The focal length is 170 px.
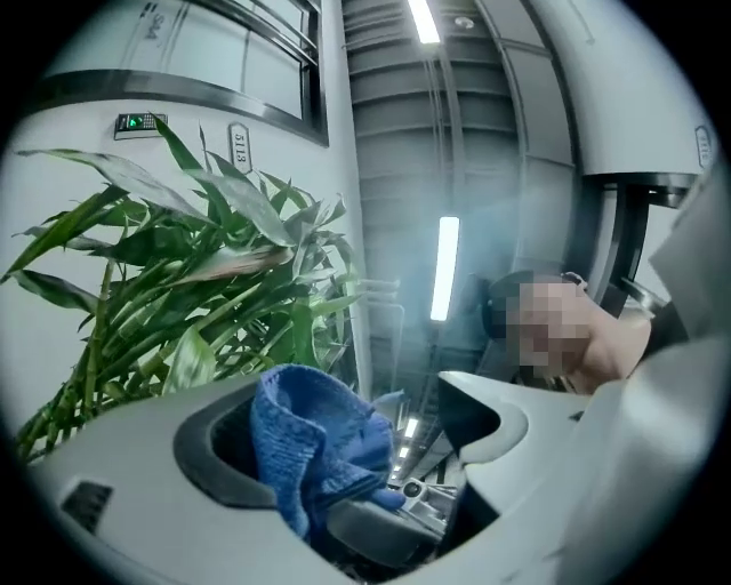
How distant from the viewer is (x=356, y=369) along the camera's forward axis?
2821mm

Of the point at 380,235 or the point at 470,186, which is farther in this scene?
the point at 380,235

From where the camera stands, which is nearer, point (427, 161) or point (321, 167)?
point (321, 167)

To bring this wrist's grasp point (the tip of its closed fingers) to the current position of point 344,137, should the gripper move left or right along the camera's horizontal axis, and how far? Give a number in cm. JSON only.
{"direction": "left", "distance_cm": 26.1}

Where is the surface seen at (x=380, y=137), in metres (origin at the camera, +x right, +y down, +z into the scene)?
(0.205, -2.065, 1.836)

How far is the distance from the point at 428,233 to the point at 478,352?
2.309 metres

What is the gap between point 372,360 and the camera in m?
3.638

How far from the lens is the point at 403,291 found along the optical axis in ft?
8.937

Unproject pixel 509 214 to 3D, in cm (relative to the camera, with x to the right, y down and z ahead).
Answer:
(186.2, -101.1, 172.6)

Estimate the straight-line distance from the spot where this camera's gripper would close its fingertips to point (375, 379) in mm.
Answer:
4356

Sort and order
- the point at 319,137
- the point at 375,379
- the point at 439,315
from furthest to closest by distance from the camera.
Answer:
the point at 375,379 > the point at 439,315 > the point at 319,137

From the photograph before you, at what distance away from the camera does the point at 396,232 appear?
7.739 feet

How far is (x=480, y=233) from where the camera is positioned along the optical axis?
1983 millimetres

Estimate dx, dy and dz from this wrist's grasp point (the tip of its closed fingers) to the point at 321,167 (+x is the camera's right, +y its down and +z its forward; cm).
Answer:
(-42.0, -122.9, 127.5)

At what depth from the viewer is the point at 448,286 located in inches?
86.74

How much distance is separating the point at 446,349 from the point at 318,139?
353.2 cm

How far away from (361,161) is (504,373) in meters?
4.248

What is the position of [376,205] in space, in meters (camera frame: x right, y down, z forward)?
(0.153, -1.238, 2.280)

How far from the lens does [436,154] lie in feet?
5.655

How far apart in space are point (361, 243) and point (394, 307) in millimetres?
1058

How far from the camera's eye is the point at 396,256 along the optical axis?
2.514 m

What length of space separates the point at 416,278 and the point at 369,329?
1.364m

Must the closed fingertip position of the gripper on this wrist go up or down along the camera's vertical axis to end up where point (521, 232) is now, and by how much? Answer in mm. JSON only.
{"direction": "up", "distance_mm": 745}

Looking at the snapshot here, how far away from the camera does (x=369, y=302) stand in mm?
2522

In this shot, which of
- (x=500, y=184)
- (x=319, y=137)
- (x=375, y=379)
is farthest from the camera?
(x=375, y=379)

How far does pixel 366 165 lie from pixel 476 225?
1708 millimetres
